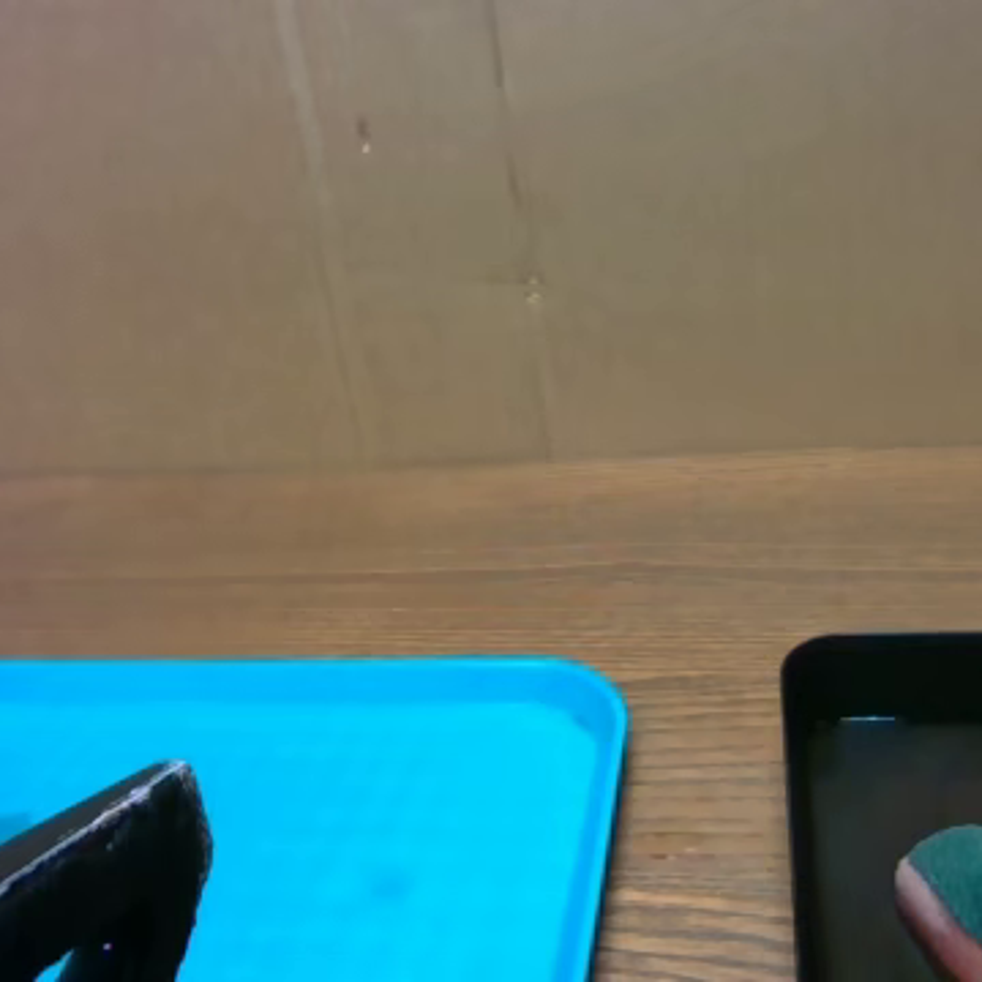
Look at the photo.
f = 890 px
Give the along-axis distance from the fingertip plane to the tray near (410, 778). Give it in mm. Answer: 208 mm
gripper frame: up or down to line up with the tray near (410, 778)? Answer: down
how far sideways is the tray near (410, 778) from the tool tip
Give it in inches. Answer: left 3.5 in
